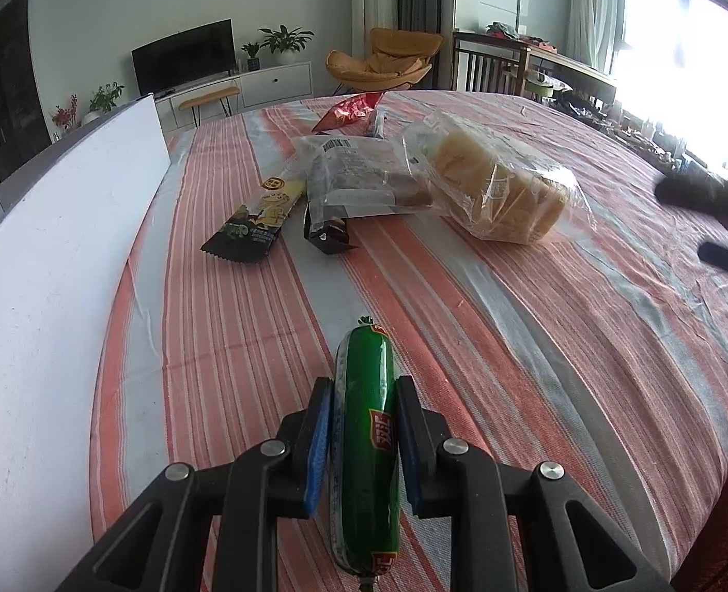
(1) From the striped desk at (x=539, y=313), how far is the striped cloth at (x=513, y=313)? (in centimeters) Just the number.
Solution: 1.8
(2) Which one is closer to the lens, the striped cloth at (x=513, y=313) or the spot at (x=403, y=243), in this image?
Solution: striped cloth at (x=513, y=313)
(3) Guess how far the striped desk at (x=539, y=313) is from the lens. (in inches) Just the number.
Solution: 6.4
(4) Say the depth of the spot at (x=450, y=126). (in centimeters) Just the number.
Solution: 18.9
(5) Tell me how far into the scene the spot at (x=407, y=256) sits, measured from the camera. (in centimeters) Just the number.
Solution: 19.5
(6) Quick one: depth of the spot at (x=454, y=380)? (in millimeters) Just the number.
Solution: 137
